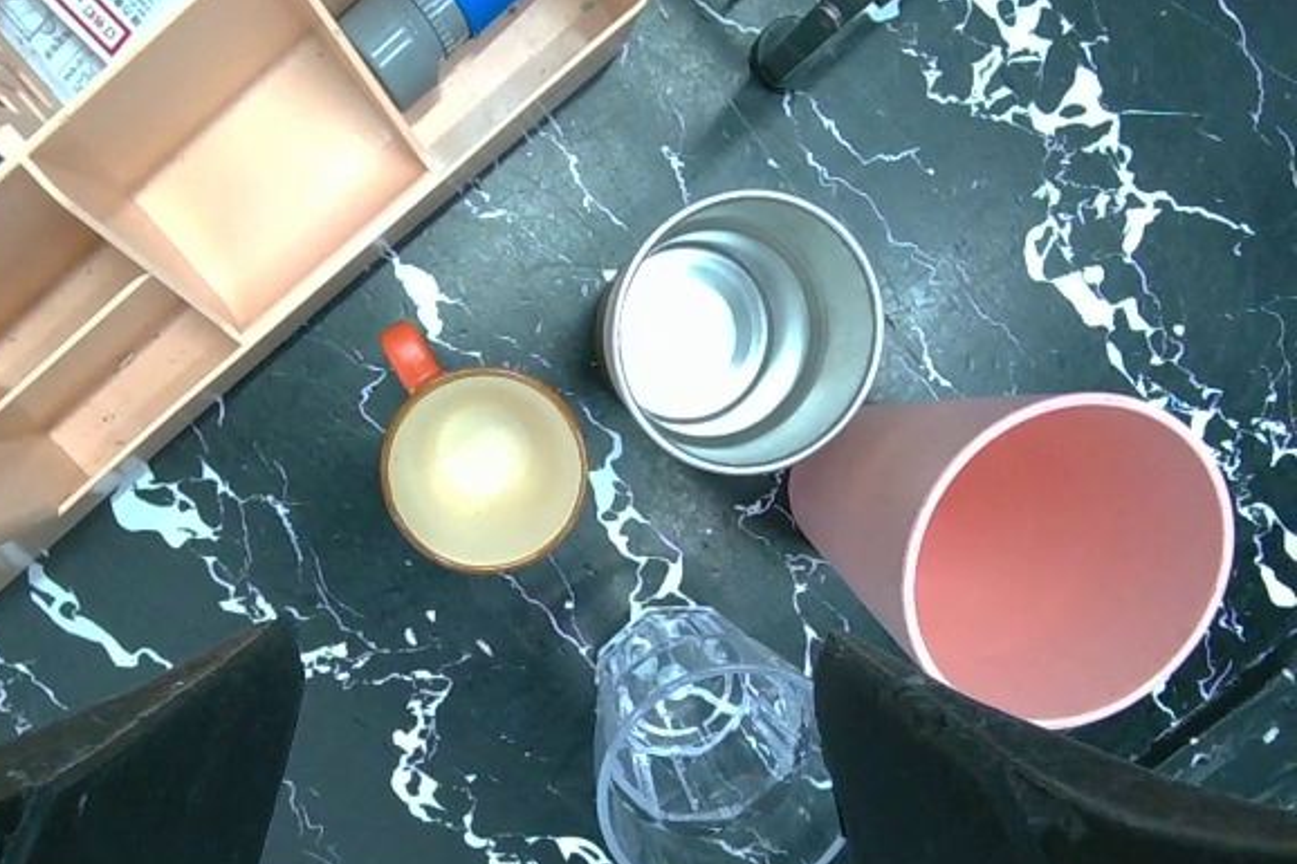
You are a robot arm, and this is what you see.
Input: To tow the pink cup seen at [1035, 541] closer to the centre of the photo, which side of it should the rope be tied to, right or left? Return JSON.
Output: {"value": "left"}
Input: Between the pink cup seen at [1035, 541] and the orange-red cup seen at [481, 461], which has the smaller pixel column number, counting from the image's left edge: the pink cup seen at [1035, 541] or the orange-red cup seen at [481, 461]? Return JSON.
Output: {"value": "the orange-red cup"}
